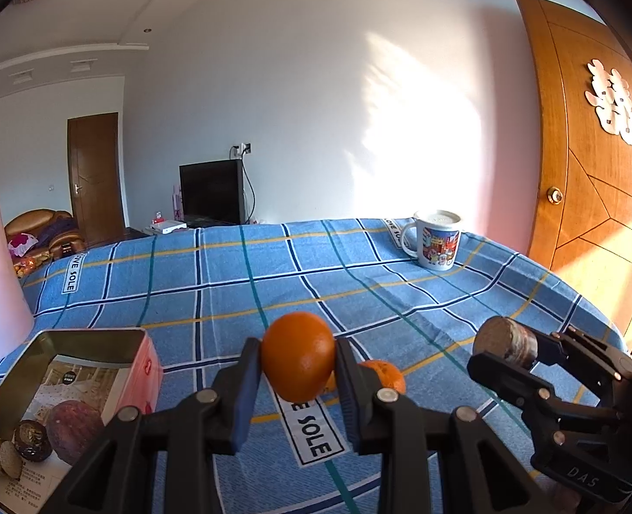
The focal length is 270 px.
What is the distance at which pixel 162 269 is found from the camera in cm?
36.0

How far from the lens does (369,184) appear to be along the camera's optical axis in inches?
49.90

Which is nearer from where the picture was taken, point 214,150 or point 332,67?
point 332,67

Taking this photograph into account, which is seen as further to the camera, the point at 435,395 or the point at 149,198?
the point at 149,198

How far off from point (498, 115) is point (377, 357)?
3.750 ft

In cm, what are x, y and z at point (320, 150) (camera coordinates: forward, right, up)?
(136.5, 3.2, 57.9)

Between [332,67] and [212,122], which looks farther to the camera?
[212,122]

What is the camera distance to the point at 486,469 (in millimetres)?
43

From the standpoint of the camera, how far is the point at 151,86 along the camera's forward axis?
227.0cm

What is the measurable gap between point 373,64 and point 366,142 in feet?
1.399

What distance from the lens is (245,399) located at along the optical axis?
7.7 cm

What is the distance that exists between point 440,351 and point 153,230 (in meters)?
2.363

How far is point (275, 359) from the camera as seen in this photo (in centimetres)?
10.2

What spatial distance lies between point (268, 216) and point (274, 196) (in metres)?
0.150

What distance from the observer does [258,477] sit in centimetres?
12.1

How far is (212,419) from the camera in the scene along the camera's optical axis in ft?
0.214

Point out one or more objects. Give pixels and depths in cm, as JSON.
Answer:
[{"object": "tablecloth", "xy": [260, 280], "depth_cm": 38.7}, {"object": "mug", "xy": [437, 239], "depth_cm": 43.7}, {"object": "orange", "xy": [298, 357], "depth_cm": 10.1}]

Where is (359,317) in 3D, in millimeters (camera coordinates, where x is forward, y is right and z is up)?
(310, 53, -72)
